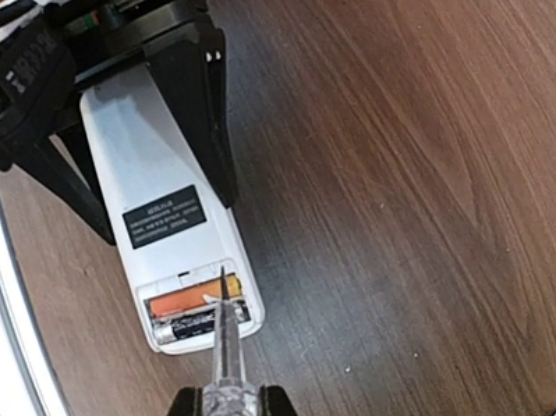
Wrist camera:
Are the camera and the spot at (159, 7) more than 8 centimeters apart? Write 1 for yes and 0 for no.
1

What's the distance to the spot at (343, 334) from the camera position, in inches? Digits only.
10.4

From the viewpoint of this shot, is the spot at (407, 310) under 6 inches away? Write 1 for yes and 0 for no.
0

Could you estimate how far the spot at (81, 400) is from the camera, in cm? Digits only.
23.4

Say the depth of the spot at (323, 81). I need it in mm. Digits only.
297

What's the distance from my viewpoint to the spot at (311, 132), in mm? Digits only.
287

